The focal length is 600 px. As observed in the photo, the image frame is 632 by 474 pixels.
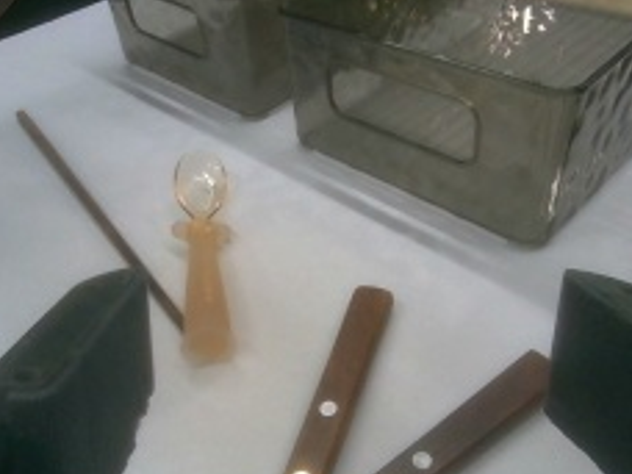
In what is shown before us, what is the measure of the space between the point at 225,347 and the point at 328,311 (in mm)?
45

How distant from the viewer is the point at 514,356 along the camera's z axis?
0.225 meters

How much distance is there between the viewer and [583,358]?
0.091 m

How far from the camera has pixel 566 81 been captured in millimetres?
370

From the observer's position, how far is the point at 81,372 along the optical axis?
0.070 m

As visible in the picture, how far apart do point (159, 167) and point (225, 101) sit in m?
0.068

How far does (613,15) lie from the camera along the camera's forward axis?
1.428 ft

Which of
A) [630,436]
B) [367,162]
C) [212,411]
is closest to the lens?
[630,436]

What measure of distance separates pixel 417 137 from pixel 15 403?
0.243m

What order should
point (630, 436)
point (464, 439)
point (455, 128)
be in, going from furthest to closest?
point (455, 128) > point (464, 439) > point (630, 436)

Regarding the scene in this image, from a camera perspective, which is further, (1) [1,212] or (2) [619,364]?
(1) [1,212]

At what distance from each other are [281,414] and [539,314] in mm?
109

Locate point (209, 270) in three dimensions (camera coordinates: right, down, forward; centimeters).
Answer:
(-4.7, 1.5, 26.4)

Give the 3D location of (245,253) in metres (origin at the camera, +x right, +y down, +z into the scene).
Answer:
(-0.033, 0.008, 0.281)

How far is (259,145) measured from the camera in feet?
1.147

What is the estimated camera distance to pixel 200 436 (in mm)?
209

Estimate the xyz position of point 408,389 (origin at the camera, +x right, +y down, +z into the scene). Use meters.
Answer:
(0.034, 0.055, 0.218)

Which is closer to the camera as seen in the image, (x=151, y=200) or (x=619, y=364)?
(x=619, y=364)

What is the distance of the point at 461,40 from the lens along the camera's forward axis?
425 millimetres

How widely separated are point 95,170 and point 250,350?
170 mm

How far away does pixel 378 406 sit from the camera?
0.213 metres

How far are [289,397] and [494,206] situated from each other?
0.122 meters

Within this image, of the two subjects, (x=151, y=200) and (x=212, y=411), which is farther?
(x=151, y=200)
